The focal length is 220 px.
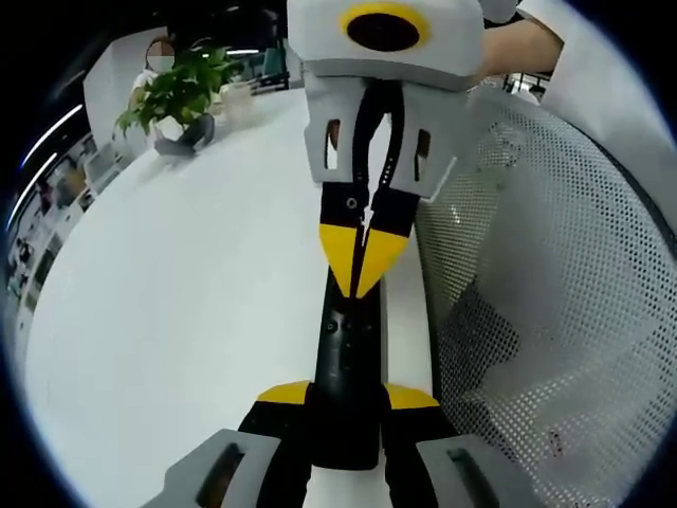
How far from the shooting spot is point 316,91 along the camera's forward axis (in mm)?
88

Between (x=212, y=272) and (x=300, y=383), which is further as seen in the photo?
(x=212, y=272)

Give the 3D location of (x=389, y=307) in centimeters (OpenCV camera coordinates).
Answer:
(3.0, 2.6, 16.4)

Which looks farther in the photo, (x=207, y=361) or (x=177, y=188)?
(x=177, y=188)

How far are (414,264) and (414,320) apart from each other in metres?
0.05

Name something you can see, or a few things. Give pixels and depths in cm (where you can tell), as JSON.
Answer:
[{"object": "slim black remote", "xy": [347, 339], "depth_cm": 14.5}, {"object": "potted plant", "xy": [180, 95]}, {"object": "white table", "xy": [190, 296], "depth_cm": 16.7}]

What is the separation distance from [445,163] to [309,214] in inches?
6.26

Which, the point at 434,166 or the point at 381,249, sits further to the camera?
the point at 381,249

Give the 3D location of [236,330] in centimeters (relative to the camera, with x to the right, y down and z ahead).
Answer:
(-8.7, 4.4, 15.1)

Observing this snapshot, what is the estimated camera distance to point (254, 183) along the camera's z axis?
27.4cm

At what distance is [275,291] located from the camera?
172 mm

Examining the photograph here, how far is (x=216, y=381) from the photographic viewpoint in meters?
0.13

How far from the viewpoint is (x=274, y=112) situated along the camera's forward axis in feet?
1.91

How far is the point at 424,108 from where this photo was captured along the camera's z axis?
8.5 cm

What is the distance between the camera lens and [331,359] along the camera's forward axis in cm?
13.7

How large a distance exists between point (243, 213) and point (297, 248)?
0.314 ft

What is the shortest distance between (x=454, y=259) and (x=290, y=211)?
6.85 inches

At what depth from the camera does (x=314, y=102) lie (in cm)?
9.2
